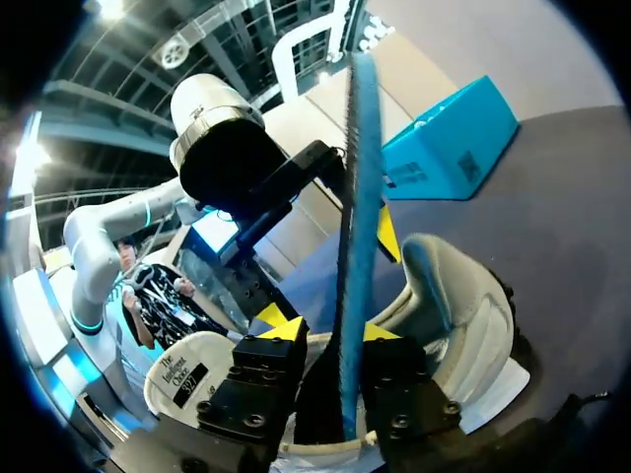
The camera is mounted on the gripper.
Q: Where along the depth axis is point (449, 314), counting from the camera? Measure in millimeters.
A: 69 mm
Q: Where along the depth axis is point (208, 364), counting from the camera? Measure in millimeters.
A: 98 mm
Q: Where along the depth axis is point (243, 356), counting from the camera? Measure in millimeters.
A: 73 mm
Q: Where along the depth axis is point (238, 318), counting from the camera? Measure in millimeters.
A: 2243 mm
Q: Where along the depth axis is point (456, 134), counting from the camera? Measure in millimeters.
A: 257 mm
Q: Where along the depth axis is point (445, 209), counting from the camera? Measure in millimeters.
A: 324 mm
